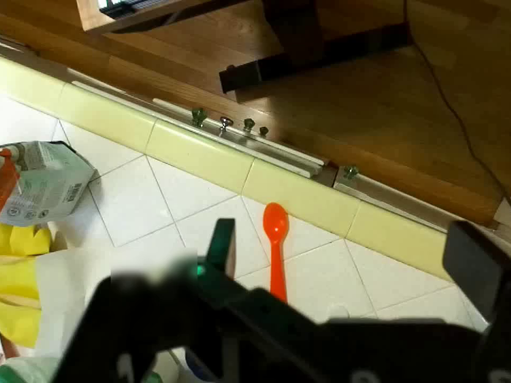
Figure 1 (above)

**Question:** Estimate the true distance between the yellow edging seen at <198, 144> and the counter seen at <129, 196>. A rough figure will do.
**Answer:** 14 cm

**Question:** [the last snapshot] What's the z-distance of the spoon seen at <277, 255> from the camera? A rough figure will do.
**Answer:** 54 cm

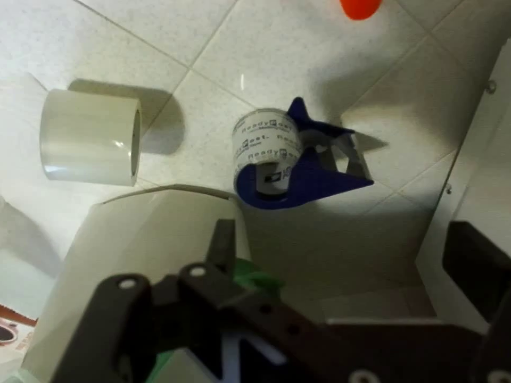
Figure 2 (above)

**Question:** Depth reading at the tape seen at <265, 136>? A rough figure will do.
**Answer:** 26 cm

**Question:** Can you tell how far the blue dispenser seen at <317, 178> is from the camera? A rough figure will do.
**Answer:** 26 cm

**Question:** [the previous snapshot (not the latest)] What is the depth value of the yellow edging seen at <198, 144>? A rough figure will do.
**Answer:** 55 cm

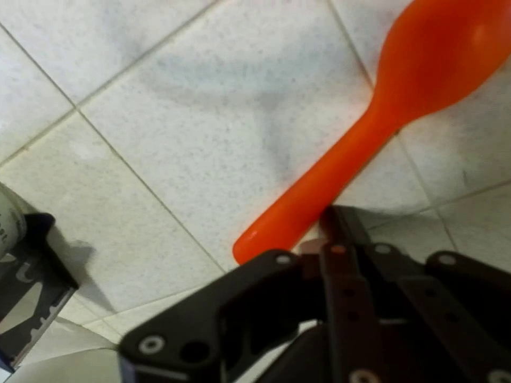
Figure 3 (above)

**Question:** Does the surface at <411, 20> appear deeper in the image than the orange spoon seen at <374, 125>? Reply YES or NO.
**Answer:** NO

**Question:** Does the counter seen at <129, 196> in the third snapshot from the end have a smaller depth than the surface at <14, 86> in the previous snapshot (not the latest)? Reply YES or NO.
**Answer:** NO

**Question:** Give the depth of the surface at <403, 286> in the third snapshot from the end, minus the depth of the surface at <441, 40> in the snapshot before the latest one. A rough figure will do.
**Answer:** 26 cm

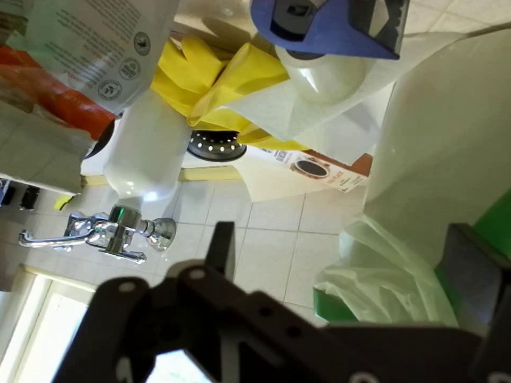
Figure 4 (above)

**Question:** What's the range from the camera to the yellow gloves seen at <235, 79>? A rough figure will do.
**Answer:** 34 cm

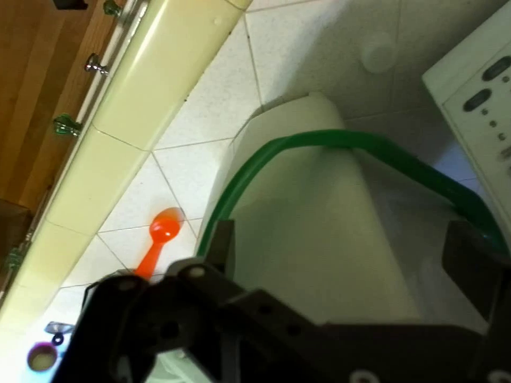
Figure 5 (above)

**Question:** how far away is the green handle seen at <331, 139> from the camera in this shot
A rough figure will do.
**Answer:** 24 cm

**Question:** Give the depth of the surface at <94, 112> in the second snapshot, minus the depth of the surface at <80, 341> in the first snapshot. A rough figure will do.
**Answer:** 14 cm

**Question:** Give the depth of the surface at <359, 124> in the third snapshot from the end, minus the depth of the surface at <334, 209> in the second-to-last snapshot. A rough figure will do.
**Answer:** -44 cm

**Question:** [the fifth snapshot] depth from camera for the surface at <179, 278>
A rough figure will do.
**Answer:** 11 cm

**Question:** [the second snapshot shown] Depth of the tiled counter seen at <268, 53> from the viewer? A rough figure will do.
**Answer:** 25 cm

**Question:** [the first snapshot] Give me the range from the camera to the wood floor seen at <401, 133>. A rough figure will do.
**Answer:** 136 cm

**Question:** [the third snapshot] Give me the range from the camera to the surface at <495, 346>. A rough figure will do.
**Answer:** 8 cm

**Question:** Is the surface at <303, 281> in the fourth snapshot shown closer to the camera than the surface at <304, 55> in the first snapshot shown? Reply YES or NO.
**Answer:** YES

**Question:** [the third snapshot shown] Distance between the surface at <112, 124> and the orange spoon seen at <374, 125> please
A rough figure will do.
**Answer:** 11 cm

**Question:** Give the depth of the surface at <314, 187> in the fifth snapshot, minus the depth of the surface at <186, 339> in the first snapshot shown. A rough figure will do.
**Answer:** 11 cm

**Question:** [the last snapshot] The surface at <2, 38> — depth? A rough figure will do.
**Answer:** 122 cm

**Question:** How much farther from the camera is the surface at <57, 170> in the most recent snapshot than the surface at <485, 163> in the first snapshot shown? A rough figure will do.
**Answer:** 32 cm

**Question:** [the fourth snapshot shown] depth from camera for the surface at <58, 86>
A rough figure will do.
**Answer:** 25 cm

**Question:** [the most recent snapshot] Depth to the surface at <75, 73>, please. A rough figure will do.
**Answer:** 131 cm

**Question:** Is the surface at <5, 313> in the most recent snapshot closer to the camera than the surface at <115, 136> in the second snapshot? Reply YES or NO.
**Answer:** NO

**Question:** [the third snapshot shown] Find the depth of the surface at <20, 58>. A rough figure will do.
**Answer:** 16 cm

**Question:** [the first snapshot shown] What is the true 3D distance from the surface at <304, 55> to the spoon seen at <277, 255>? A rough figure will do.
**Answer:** 85 cm

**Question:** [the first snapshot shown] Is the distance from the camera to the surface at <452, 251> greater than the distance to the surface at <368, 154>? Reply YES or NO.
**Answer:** NO

